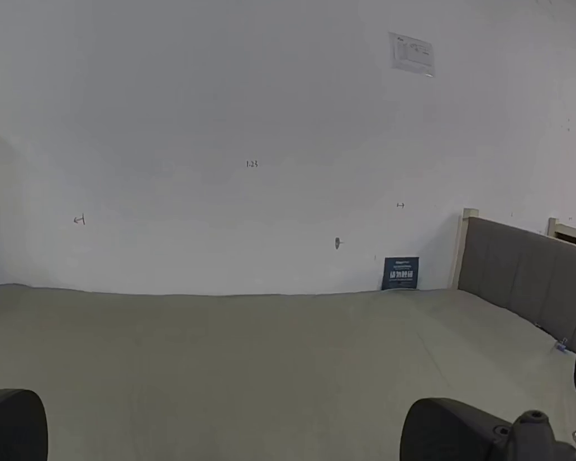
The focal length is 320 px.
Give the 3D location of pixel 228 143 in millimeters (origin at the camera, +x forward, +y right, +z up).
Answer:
(1065, -199, 304)

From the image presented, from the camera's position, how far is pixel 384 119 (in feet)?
3.865

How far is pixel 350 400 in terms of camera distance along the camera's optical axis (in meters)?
0.560

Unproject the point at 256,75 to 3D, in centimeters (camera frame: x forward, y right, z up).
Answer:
(104.5, -9.3, 55.2)

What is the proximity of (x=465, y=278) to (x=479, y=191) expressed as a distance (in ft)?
1.385

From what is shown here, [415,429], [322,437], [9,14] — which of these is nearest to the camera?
[415,429]

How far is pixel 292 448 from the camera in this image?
43.2 centimetres

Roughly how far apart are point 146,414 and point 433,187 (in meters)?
1.298

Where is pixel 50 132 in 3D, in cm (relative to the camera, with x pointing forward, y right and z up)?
(90.0, -85.1, 38.2)

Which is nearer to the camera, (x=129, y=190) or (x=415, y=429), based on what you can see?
(x=415, y=429)

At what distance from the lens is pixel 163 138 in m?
1.009

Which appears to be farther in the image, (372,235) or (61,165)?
(372,235)

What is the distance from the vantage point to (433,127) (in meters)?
1.231

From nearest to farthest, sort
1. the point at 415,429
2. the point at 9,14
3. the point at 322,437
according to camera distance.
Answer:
the point at 415,429
the point at 322,437
the point at 9,14

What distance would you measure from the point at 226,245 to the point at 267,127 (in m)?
0.447

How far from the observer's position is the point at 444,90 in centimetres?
121.7

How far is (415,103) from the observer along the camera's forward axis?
1197 millimetres

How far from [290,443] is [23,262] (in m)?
1.191

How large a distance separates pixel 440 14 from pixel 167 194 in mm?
1442

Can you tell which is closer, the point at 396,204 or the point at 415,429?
the point at 415,429

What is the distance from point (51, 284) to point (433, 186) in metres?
1.617

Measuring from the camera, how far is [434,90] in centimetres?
120.7

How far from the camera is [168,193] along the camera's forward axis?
1.044m
